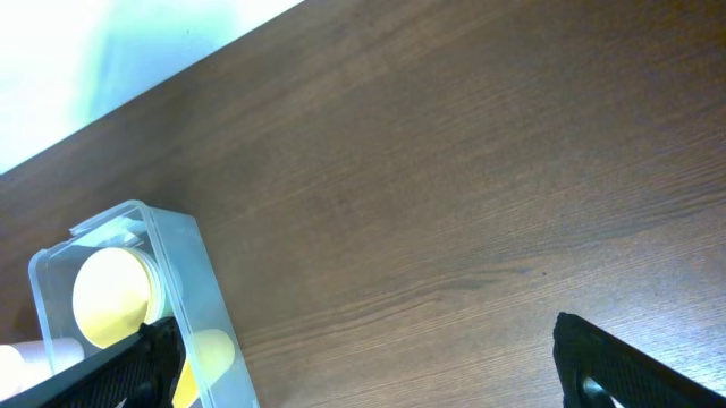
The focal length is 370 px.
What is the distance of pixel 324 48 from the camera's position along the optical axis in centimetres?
47.5

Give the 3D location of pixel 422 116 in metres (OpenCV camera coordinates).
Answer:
(0.074, -0.101, 0.432)

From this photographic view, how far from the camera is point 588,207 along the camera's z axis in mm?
375

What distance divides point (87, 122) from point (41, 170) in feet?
0.39

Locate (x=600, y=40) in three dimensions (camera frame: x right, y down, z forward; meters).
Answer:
(0.257, -0.173, 0.388)

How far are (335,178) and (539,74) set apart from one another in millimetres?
258

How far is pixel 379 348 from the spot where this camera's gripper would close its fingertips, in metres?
0.35

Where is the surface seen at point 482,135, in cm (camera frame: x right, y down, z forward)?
(13.7, -7.5, 41.1)

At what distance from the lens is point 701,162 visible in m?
0.35

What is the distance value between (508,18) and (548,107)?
0.373ft

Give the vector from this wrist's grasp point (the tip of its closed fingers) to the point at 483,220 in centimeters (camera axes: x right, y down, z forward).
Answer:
(13.6, -1.5, 30.7)

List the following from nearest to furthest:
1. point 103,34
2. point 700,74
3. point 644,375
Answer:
point 644,375
point 700,74
point 103,34

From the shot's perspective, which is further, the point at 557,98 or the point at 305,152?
the point at 305,152

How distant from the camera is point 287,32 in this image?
49.3 cm

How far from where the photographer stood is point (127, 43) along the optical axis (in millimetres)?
463

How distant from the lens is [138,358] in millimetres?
77

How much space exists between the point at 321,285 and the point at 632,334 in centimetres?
32.5

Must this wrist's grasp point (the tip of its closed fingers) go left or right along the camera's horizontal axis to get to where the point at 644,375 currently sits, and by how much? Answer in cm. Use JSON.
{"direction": "right", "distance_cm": 5.1}

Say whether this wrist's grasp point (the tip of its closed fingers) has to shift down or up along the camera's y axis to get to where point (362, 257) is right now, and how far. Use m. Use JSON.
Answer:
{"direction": "down", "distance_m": 0.030}

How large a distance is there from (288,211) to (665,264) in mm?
405

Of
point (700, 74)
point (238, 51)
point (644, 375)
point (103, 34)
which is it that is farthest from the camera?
point (238, 51)

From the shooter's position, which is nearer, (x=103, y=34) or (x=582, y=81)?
(x=582, y=81)

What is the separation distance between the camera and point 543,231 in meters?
0.38

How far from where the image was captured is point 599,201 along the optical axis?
0.37 metres

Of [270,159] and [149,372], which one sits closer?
[149,372]

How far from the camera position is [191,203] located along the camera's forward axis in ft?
1.66

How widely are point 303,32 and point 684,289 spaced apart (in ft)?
1.68
